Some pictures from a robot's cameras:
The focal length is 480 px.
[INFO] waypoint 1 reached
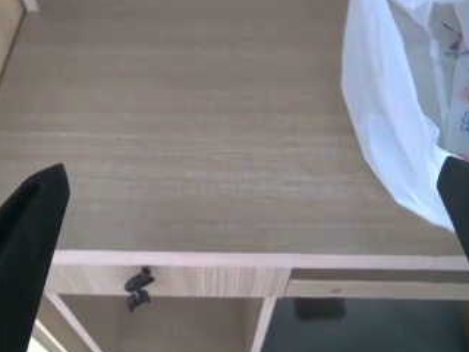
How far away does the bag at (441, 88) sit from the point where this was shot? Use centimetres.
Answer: 54.1
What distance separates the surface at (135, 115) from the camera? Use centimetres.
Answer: 49.9
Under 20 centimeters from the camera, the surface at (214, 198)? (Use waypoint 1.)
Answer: No.
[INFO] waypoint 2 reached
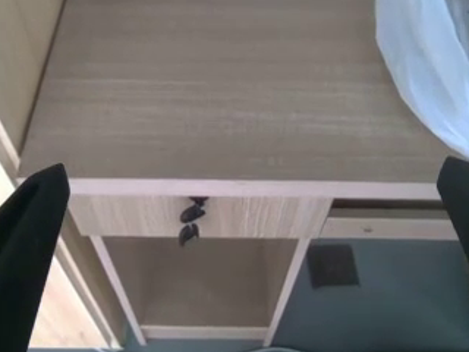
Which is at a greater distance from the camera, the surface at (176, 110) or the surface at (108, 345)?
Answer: surface at (108, 345)
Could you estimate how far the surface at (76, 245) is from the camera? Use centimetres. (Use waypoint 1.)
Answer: 40.8
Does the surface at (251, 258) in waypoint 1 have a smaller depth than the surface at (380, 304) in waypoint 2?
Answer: Yes.
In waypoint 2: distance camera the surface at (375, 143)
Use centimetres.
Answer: 49.4
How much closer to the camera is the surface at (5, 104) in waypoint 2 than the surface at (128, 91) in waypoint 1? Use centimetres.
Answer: 8.3
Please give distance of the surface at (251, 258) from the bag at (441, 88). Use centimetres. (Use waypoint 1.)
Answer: 29.5
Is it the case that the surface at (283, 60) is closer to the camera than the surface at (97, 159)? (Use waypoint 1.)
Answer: No.
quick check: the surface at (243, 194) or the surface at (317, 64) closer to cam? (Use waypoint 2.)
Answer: surface at (243, 194)
